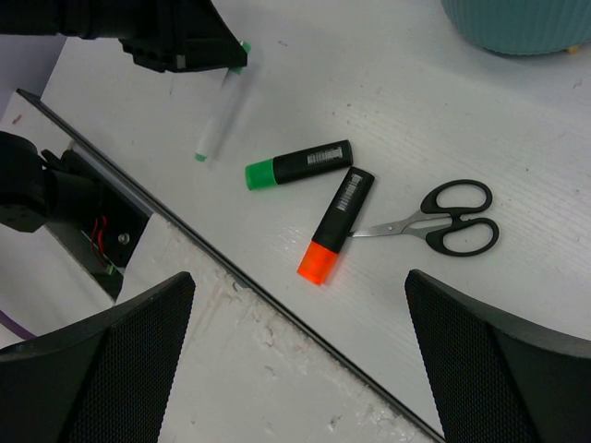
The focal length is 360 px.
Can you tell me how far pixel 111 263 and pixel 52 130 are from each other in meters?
0.24

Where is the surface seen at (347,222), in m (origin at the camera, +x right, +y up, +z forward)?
(0.038, 0.004, 0.306)

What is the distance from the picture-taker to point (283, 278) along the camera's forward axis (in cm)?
33.9

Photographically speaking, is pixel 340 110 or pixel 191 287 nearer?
pixel 191 287

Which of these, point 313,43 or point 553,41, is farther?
point 313,43

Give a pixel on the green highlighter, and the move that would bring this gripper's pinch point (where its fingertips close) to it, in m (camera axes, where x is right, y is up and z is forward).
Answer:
(297, 165), offset (-0.003, 0.073, 0.179)

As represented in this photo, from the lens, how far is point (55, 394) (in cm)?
6.6

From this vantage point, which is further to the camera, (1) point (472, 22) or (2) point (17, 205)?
(2) point (17, 205)

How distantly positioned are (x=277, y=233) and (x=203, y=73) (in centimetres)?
21.4

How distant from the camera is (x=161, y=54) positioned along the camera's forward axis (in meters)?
0.26

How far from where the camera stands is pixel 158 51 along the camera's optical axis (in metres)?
0.26

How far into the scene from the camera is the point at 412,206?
0.29 meters

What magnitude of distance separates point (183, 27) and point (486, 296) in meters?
0.30

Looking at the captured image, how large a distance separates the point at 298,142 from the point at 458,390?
0.28 meters

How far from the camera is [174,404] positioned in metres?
0.37

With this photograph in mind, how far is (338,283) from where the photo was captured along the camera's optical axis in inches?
12.37

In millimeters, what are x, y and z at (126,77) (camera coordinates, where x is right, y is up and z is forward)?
(-233, 197, 474)

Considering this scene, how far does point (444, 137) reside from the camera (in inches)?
11.36
